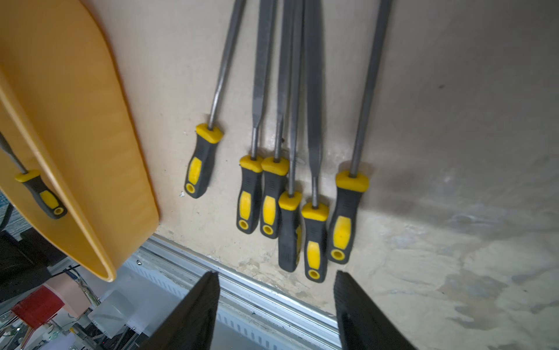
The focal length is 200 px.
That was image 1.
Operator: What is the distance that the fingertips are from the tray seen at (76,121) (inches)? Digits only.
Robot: 6.3
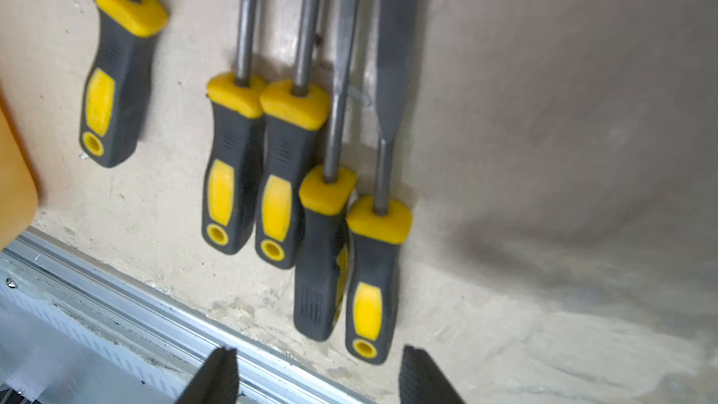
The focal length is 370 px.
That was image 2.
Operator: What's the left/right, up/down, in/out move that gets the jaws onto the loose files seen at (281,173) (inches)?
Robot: left 0.4 / up 1.6 / forward 1.0
